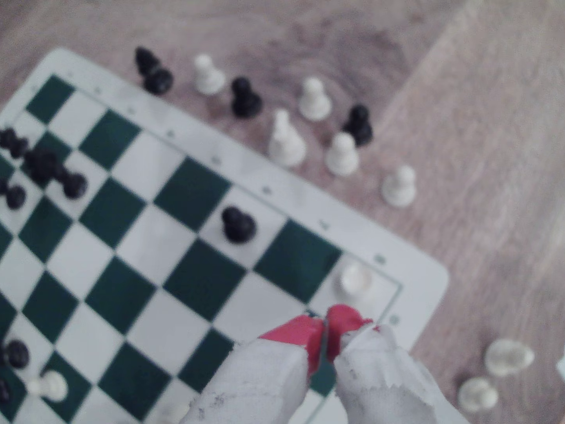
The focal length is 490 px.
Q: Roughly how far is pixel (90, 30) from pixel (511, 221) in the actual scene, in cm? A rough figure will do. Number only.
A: 32
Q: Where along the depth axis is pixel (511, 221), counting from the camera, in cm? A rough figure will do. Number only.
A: 25
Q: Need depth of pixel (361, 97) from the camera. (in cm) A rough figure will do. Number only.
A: 28
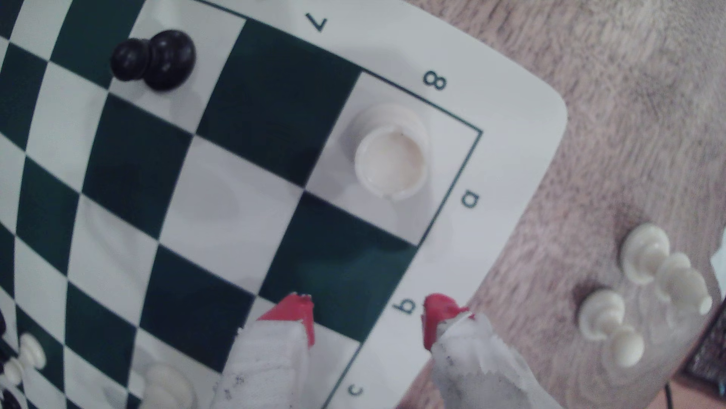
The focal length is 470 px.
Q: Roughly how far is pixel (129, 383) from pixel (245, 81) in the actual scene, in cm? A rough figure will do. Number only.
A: 13
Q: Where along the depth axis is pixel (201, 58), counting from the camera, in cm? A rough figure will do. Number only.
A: 12
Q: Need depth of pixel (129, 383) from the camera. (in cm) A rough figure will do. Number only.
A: 15
